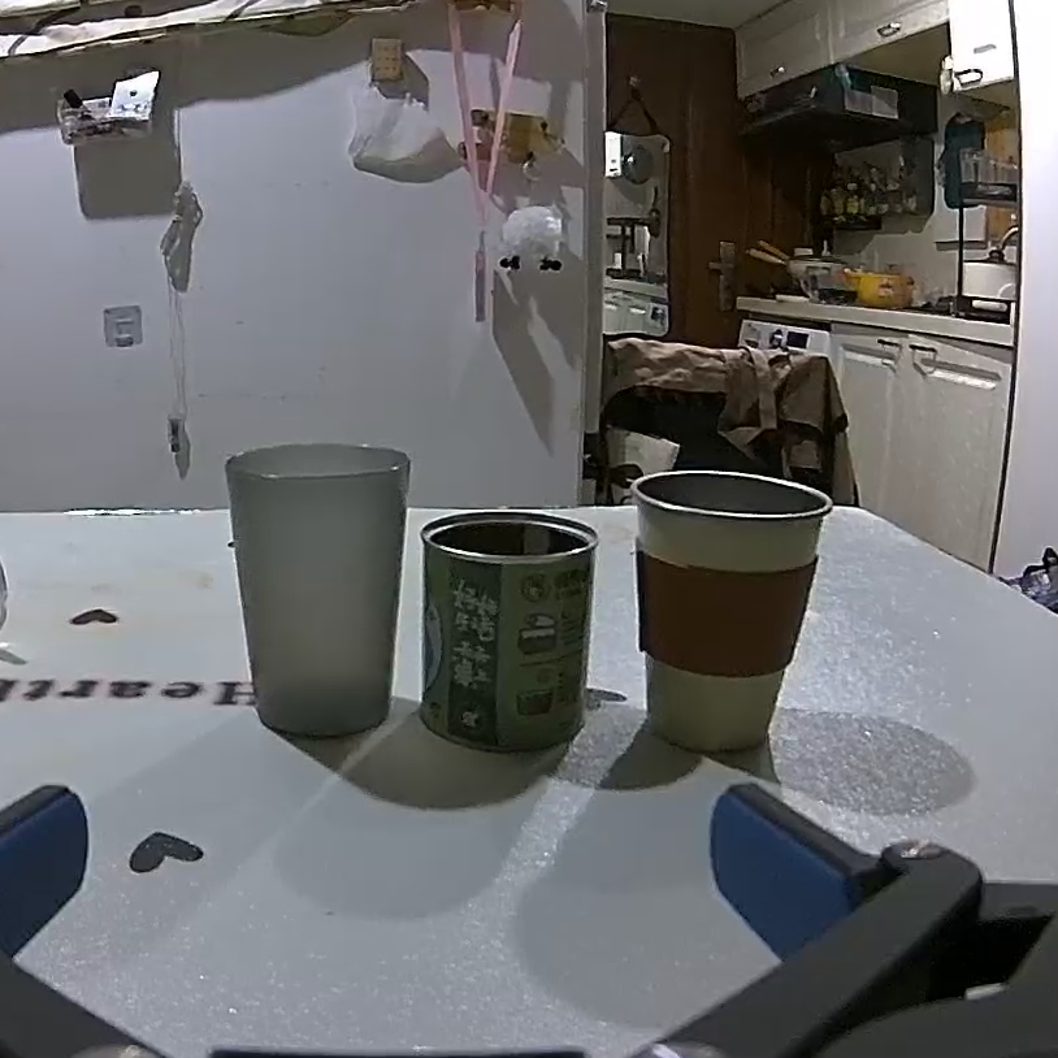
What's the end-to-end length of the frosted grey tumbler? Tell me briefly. around 12.3 centimeters
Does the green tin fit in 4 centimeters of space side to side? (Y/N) N
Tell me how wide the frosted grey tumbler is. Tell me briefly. roughly 6.4 centimeters
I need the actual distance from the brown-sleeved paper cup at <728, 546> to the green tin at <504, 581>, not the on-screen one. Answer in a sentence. My estimate is 8.5 centimeters.
